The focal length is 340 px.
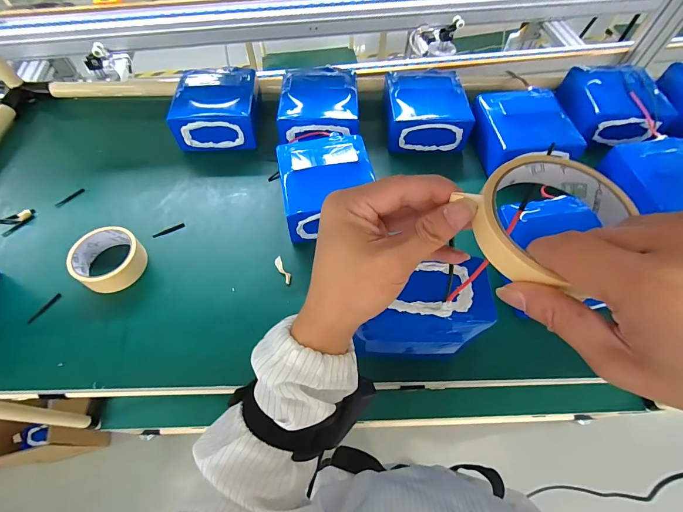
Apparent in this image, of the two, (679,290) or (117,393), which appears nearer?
(679,290)

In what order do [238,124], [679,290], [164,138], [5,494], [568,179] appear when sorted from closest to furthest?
[679,290], [568,179], [238,124], [164,138], [5,494]

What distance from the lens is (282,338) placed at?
9.12 inches

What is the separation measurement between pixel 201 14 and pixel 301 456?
143.1 cm

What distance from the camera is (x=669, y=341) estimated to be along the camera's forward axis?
122mm

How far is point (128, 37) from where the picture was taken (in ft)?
4.09

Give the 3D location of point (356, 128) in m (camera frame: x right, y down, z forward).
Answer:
(0.026, -0.218, 0.578)

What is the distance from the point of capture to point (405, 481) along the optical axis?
0.34 metres

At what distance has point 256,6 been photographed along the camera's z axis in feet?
3.87

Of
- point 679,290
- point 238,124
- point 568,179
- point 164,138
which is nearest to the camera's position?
point 679,290

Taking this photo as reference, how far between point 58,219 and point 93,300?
178mm

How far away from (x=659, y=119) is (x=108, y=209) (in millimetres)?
941

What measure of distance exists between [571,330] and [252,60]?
59.07 inches

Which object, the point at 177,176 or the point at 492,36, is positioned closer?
the point at 177,176

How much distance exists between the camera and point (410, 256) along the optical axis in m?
0.20

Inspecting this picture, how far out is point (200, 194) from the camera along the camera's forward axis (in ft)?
1.90

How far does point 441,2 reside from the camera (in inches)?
48.18

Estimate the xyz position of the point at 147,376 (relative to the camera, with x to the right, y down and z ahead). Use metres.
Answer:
(-0.252, 0.157, 0.439)

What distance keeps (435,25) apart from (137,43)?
1.10m

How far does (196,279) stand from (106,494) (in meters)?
1.65

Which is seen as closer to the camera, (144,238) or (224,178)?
(144,238)

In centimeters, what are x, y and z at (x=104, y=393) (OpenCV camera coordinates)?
(-30.5, 17.7, 43.4)

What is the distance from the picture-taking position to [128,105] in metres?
0.67
